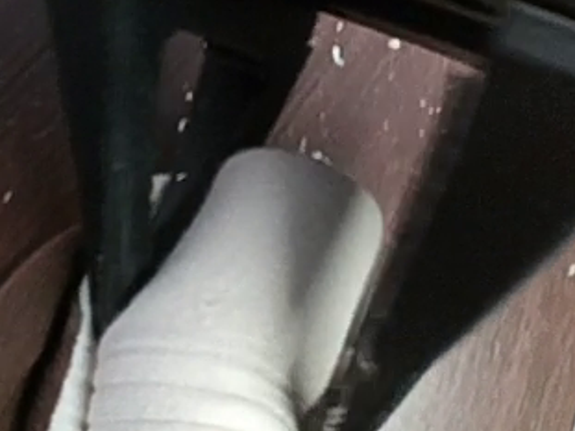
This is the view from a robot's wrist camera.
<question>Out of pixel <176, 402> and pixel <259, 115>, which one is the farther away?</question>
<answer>pixel <259, 115></answer>
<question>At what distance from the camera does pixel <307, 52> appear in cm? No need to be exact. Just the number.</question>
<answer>13</answer>
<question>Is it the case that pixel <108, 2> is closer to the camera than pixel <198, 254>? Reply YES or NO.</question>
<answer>YES</answer>
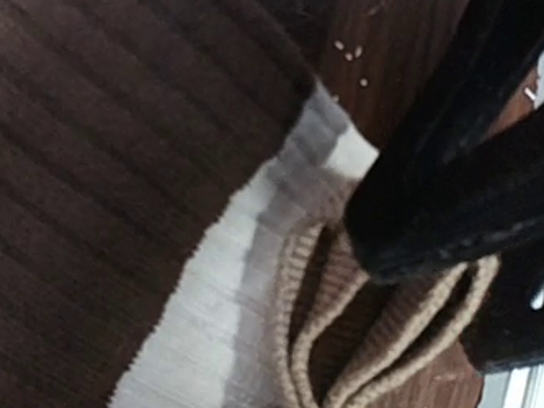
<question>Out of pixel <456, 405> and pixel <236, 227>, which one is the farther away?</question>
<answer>pixel <456, 405></answer>
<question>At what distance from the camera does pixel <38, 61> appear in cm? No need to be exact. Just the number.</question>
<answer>8</answer>
